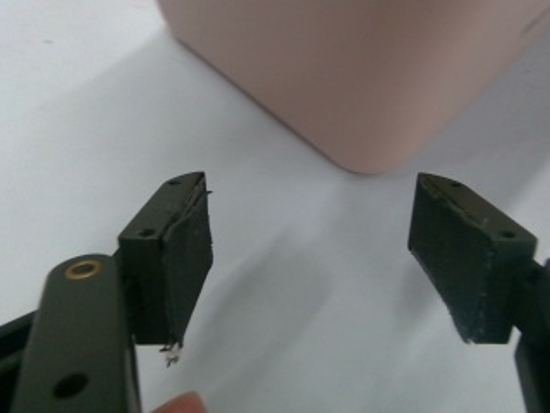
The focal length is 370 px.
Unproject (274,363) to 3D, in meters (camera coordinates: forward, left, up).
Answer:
(0.120, 0.000, -0.050)

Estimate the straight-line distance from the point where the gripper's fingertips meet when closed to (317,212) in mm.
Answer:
39

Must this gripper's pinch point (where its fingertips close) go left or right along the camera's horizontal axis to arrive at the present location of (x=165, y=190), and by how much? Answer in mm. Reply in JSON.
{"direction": "left", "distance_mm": 35}

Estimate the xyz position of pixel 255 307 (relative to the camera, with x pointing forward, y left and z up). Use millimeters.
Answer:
(128, 7, -34)

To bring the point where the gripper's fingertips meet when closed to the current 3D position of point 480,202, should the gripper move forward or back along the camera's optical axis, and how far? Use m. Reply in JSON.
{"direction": "back", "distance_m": 0.021}

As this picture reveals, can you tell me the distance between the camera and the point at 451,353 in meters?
0.120

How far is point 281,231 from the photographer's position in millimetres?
142

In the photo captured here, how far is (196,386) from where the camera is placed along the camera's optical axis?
11.7cm

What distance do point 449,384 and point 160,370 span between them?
9.2cm

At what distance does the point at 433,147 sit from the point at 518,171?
3.5cm

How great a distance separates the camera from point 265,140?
0.162 m

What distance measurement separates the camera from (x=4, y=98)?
0.177 meters

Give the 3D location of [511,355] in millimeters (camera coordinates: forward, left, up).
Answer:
(119, -77, -49)

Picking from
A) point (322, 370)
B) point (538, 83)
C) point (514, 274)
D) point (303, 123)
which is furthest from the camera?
point (538, 83)

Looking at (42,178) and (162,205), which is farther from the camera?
(42,178)

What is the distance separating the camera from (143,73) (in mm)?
182

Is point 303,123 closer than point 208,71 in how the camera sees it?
Yes

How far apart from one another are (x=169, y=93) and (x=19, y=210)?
0.079 m

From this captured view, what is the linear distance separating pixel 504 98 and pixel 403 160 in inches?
2.80

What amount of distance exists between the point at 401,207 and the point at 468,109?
6.3 centimetres

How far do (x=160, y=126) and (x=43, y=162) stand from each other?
0.165ft

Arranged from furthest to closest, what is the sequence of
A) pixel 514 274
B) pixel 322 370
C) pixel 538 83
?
pixel 538 83 > pixel 322 370 > pixel 514 274

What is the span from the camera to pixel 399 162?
0.471 feet

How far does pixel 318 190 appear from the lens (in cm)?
14.9

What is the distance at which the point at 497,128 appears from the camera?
0.531ft

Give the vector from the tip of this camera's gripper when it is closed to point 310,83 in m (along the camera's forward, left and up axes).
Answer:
(0.022, -0.004, 0.038)

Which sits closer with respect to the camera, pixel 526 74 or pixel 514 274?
pixel 514 274
